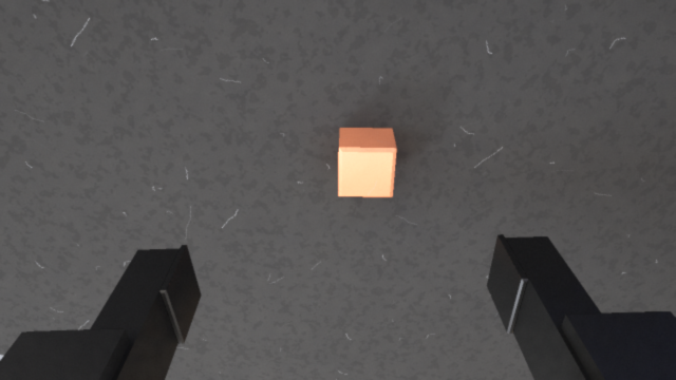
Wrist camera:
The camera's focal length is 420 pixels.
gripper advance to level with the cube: 4.6 centimetres
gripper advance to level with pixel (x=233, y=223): 6.9 centimetres
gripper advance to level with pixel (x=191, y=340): 6.9 centimetres
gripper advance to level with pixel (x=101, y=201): 7.1 centimetres
